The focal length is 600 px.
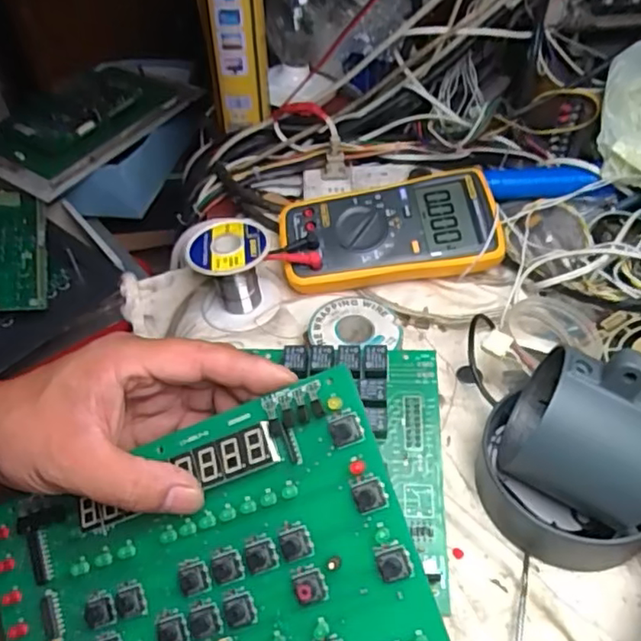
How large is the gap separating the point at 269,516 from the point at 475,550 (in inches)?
5.89

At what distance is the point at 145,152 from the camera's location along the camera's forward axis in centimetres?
81.7

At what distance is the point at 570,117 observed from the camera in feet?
1.914

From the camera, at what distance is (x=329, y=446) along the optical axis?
0.910 feet

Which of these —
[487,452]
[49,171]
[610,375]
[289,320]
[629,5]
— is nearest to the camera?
[610,375]

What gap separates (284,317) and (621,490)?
10.55 inches

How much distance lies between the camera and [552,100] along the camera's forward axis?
1.870 feet

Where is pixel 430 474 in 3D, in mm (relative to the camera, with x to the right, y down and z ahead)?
(67, 94, 373)

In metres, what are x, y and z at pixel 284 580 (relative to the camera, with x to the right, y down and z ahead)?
(-0.016, 0.117, 0.276)

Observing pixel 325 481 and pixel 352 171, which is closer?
pixel 325 481

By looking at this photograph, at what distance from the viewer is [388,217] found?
0.493 meters

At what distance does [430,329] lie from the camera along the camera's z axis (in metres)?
0.479

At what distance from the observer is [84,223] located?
32.00 inches

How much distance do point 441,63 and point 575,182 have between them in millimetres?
204

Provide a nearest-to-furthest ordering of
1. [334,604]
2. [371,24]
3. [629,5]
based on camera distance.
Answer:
[334,604] < [629,5] < [371,24]

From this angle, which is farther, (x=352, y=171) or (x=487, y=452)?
(x=352, y=171)

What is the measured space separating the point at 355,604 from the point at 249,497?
0.066 meters

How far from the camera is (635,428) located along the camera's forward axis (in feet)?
1.016

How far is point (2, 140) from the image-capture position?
83.0 centimetres

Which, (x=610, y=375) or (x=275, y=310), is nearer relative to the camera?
(x=610, y=375)

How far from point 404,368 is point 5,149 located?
27.70 inches

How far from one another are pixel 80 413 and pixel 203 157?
1.525 feet

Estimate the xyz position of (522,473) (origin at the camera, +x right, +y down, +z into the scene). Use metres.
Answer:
(0.113, 0.085, 0.341)
